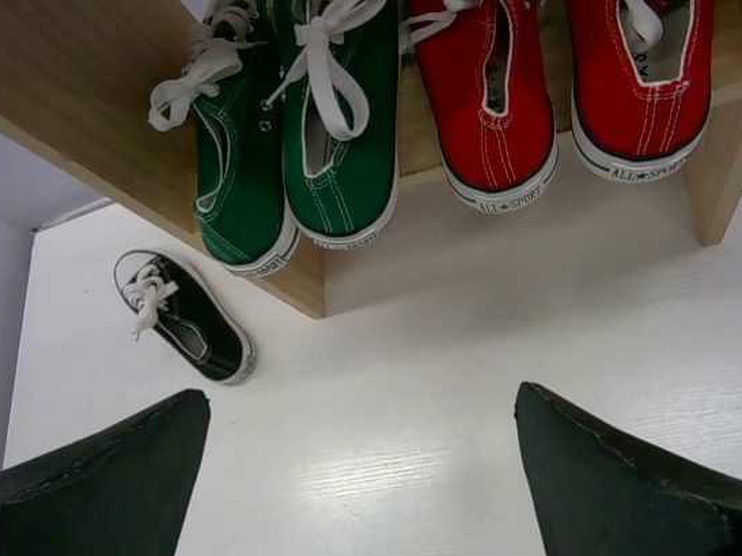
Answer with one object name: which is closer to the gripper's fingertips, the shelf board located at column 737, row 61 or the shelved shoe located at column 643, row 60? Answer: shelved shoe
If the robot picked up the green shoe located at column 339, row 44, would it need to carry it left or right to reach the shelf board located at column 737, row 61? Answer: right
